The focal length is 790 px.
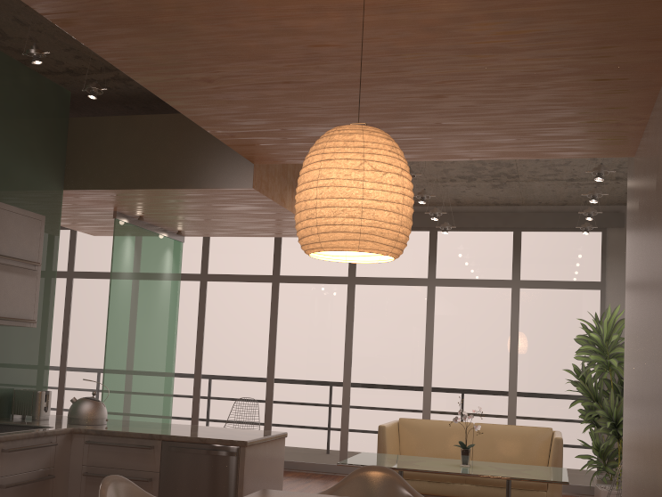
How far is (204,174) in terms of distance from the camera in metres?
5.84

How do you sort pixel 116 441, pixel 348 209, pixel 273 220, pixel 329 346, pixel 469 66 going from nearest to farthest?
1. pixel 348 209
2. pixel 469 66
3. pixel 116 441
4. pixel 273 220
5. pixel 329 346

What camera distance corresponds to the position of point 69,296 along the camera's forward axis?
36.2ft

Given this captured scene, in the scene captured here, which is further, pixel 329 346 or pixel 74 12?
pixel 329 346

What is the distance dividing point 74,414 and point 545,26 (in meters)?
3.84

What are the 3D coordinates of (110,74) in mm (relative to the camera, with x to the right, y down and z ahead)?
(-1593, -1257, 5812)

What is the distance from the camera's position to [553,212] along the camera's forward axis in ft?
31.0

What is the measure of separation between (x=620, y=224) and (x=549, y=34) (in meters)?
6.39

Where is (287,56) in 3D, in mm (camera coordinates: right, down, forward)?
(-200, -883, 3696)

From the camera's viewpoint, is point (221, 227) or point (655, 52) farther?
point (221, 227)

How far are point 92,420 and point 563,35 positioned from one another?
3.80 m

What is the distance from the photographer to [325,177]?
2.58 m

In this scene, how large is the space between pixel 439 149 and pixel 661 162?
163 cm

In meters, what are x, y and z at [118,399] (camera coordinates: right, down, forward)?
(-1.89, 1.34, 6.94)

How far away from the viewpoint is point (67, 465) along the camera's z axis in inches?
195

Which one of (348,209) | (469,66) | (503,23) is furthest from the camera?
(469,66)

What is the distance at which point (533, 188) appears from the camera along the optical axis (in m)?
8.63

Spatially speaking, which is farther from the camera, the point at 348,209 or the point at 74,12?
the point at 74,12

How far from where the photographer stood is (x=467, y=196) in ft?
30.1

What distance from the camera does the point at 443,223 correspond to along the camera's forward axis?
31.9 feet

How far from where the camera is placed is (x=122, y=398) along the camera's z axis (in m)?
7.01

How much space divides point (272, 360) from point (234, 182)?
4745 millimetres

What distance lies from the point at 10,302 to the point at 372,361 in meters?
5.53
